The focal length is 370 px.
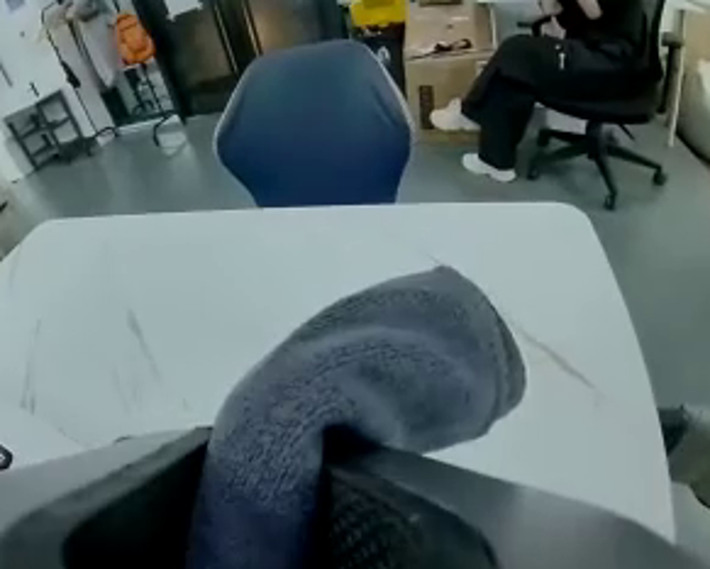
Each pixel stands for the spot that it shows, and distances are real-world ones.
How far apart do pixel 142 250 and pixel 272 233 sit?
5.75 inches

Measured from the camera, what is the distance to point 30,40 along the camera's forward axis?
7.205ft

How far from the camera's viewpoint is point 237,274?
300 mm

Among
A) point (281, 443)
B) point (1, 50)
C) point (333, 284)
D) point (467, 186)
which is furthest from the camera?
point (1, 50)

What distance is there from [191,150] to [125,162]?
2.216 feet

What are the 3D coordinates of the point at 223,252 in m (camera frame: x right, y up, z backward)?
(-0.120, 0.029, -0.324)

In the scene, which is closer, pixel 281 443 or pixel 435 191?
pixel 281 443

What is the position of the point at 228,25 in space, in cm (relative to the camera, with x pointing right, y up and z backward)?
(-92.3, 209.8, -243.4)

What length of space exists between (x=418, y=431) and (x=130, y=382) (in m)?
0.223

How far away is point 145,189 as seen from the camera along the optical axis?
2.178 m

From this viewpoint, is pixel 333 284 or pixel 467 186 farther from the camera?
pixel 467 186

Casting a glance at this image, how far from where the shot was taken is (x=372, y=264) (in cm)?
29.1

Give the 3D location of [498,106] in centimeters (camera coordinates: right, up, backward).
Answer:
(63.1, 72.1, -146.3)

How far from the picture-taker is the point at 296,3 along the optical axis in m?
2.296

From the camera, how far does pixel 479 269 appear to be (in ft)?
0.902

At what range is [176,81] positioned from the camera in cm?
283.2

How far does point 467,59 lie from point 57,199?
3093mm

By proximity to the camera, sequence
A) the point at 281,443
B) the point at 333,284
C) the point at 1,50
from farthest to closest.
the point at 1,50 > the point at 333,284 > the point at 281,443

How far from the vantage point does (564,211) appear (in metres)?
0.308

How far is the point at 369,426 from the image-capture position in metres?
0.094

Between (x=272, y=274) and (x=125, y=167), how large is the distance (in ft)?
9.815

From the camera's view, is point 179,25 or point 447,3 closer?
point 447,3

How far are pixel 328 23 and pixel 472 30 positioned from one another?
117.3cm
